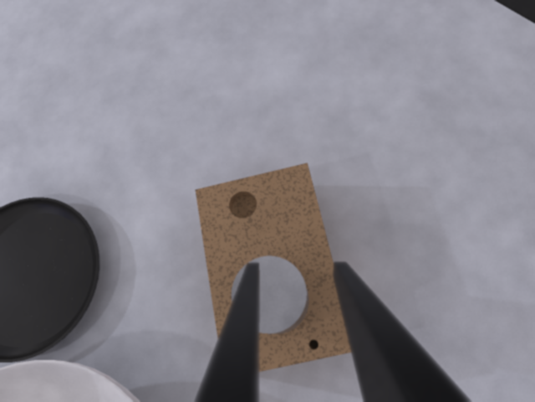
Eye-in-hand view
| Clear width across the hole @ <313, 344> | 0.007 m |
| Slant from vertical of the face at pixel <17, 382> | 34° |
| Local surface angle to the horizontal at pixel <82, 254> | 0° |
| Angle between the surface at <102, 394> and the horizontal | 41° |
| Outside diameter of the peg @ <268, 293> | 0.046 m |
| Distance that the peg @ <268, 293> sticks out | 0.046 m |
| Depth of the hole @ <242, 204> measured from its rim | 0.012 m |
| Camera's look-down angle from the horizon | 70° |
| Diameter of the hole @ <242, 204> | 0.022 m |
